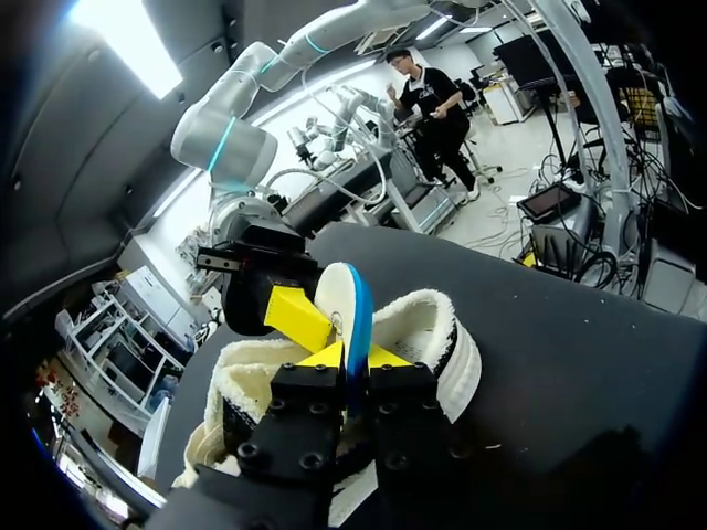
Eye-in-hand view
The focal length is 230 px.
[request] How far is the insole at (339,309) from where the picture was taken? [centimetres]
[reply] around 11.2 cm
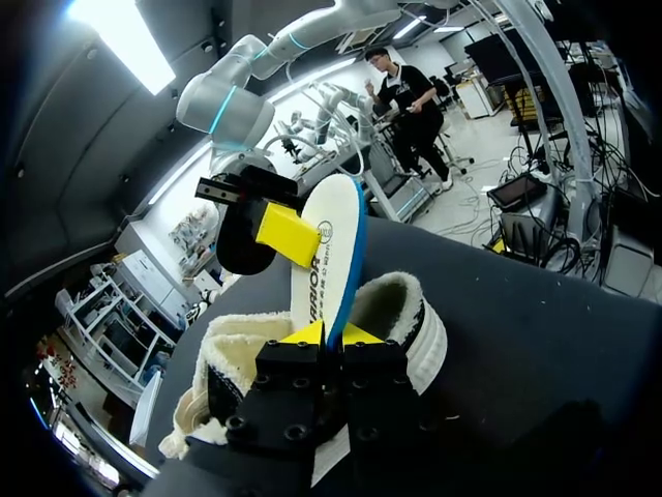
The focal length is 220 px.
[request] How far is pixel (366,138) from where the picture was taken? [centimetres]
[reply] around 168.8 cm
